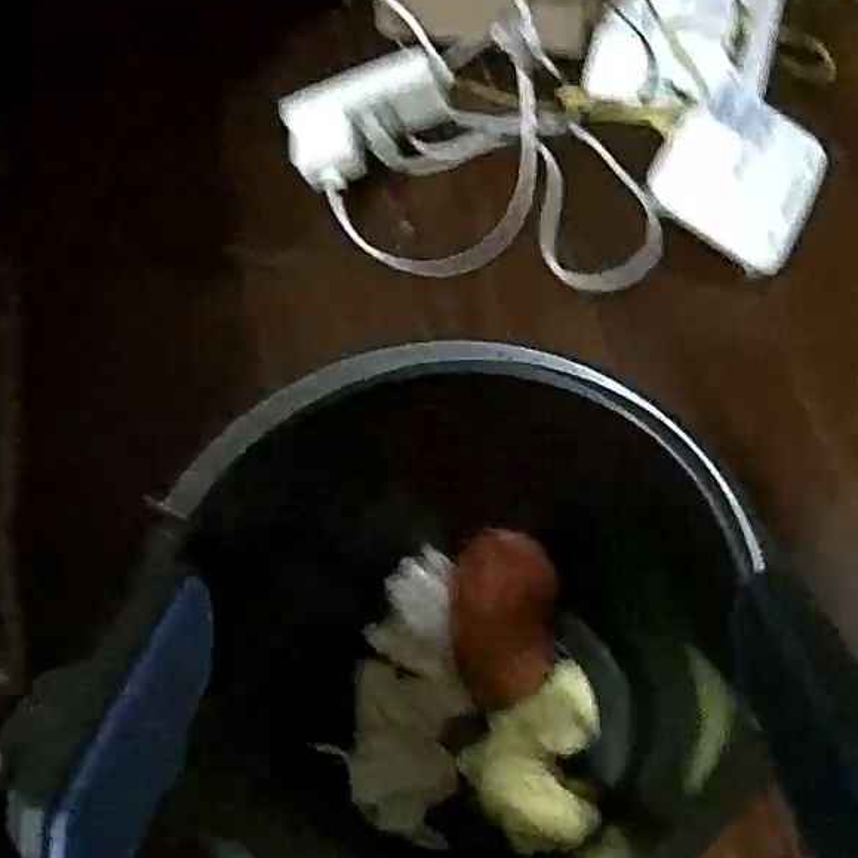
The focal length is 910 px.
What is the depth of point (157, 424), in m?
0.64
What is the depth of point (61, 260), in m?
0.72
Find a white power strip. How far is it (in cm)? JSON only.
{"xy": [397, 85], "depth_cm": 72.0}
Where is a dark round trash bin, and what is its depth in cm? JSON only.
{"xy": [388, 454], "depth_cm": 42.5}
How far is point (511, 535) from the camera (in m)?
0.50
